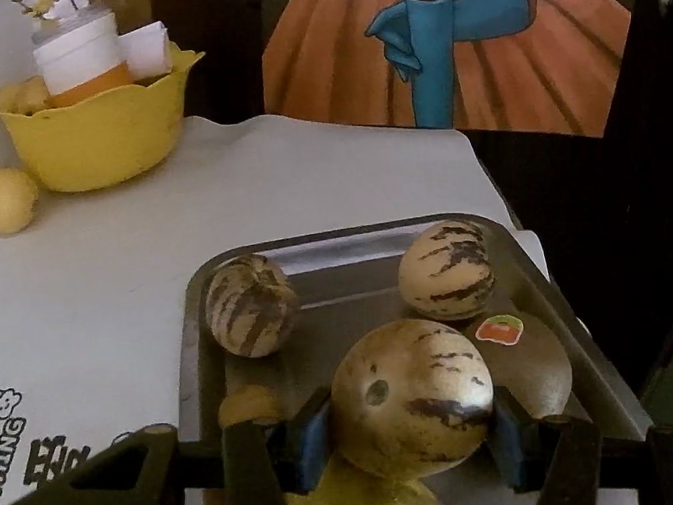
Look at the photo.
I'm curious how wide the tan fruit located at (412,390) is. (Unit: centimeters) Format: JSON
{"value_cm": 4.7}
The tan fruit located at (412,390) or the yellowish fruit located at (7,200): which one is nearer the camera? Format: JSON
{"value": "tan fruit"}
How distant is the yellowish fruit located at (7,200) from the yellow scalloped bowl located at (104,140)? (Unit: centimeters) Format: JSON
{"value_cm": 10.0}
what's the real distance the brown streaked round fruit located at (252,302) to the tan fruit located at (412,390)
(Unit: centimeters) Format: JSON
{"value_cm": 12.3}
